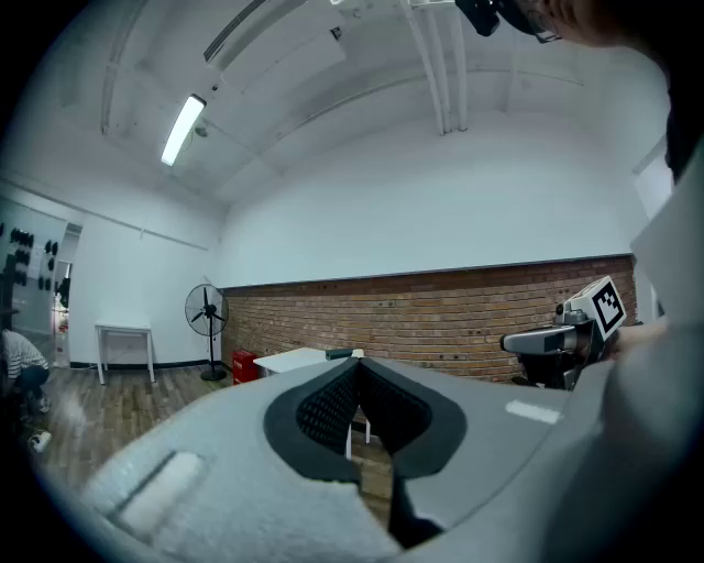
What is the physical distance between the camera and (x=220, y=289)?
2594mm

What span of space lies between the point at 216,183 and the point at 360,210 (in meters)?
2.796

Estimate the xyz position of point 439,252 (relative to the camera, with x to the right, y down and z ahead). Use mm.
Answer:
(608, -194, 1101)

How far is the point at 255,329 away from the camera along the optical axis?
2.051 meters

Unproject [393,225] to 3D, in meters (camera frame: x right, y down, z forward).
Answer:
(0.313, -0.430, 1.277)

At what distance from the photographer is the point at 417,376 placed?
75 millimetres

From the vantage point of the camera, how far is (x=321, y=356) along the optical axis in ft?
4.374

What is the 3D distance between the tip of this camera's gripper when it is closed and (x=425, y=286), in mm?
1252

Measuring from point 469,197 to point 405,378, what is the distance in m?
1.455

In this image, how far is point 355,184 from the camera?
1.504m

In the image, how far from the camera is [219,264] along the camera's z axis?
2628mm

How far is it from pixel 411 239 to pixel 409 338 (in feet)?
2.513

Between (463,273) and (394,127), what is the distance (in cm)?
171.5

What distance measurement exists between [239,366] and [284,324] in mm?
893

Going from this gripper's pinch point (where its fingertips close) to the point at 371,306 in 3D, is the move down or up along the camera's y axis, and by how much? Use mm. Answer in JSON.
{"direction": "down", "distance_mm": 177}

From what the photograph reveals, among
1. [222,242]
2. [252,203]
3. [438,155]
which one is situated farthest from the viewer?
[222,242]

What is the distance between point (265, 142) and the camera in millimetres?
1633

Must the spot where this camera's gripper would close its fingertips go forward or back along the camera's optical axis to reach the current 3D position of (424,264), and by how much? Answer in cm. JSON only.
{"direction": "forward", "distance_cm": 102.7}

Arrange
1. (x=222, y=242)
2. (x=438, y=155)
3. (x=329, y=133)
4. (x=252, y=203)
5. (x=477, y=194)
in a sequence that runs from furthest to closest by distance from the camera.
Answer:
(x=222, y=242), (x=252, y=203), (x=329, y=133), (x=438, y=155), (x=477, y=194)

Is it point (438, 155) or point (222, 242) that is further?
point (222, 242)

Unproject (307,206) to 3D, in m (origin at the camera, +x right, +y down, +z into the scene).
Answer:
(-0.526, -0.828, 1.747)

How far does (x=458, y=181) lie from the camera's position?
1087 millimetres

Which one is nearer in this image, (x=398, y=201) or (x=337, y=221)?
(x=398, y=201)

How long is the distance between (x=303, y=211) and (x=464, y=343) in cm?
199.9

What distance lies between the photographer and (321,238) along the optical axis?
1575 mm

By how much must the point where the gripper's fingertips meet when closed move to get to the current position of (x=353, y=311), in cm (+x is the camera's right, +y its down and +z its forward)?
(-1.2, 23.6, 135.4)

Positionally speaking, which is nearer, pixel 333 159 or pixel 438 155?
pixel 438 155
